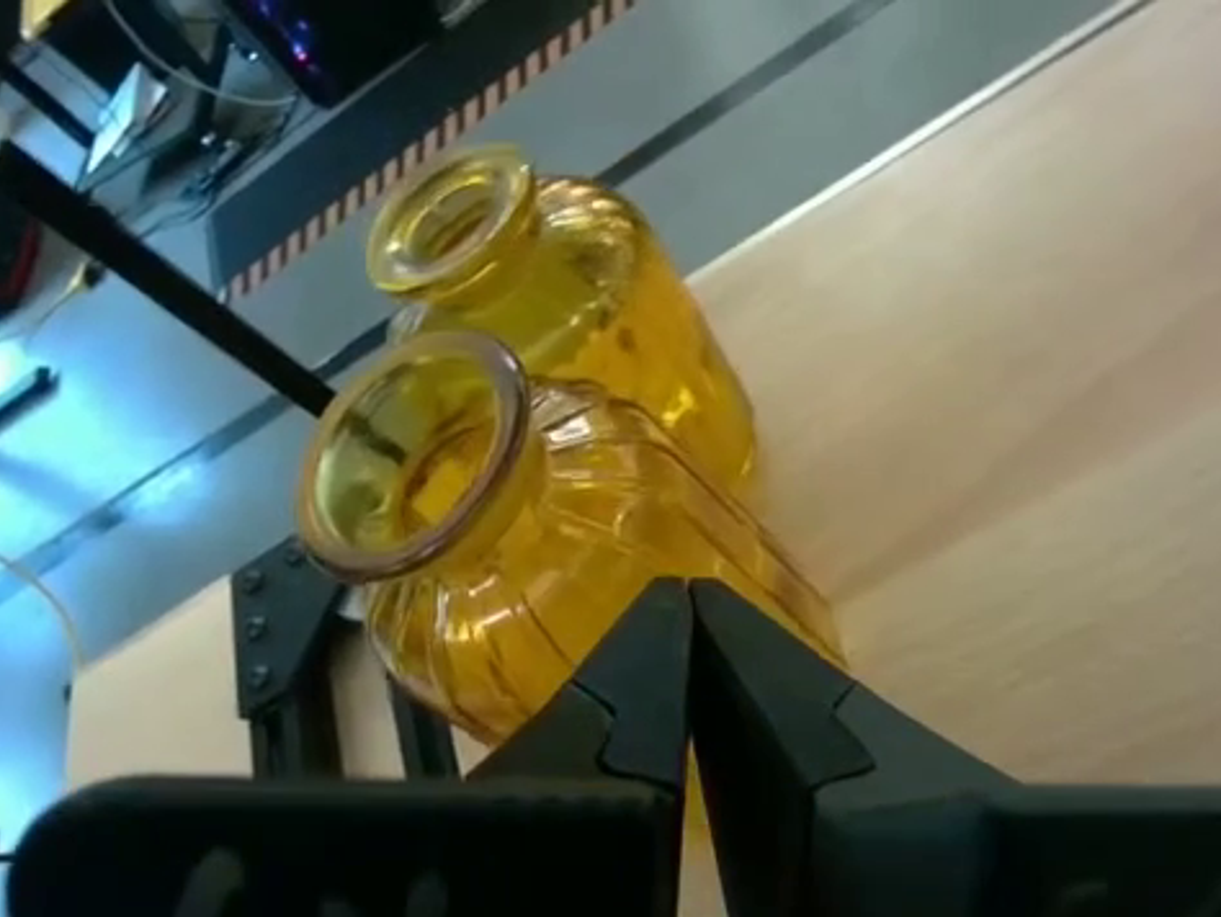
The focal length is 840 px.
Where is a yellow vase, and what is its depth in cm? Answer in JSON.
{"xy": [519, 258], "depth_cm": 15.3}
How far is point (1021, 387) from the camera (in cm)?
19.3
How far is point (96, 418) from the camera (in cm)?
214.8
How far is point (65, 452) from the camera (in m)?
2.13
